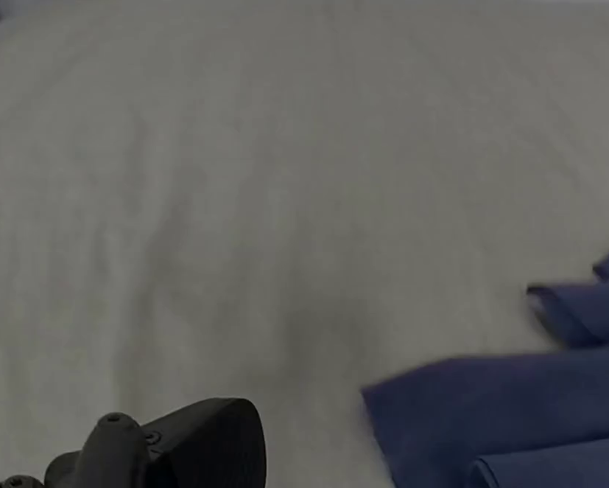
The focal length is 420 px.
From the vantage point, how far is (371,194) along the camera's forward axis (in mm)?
253

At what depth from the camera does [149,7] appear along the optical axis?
1.969 feet

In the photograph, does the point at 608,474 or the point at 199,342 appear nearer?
the point at 608,474

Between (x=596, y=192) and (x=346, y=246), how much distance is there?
0.598ft

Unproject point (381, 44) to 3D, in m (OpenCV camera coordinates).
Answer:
(0.075, -0.222, 0.429)

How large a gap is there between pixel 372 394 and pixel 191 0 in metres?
0.67

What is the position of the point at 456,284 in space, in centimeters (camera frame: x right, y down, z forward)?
(7.6, 2.2, 20.3)

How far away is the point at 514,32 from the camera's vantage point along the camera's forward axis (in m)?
0.47

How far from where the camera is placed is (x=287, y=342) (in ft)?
0.63

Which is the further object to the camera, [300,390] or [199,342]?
[199,342]

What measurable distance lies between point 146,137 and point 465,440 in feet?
0.98

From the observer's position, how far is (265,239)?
23.6cm

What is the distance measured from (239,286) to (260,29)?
38.4 centimetres

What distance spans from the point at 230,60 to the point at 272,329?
31.7 cm

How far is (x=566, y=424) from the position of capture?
0.13 m

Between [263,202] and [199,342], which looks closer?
[199,342]

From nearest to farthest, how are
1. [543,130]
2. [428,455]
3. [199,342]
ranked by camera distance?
[428,455] < [199,342] < [543,130]

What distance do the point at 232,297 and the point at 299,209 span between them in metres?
0.07

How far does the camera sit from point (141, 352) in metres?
0.20

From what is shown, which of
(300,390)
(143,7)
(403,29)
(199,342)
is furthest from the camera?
(143,7)

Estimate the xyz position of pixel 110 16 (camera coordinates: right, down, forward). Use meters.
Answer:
(-0.343, -0.340, 0.585)

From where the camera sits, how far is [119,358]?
193 mm

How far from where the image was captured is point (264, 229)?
0.24 metres
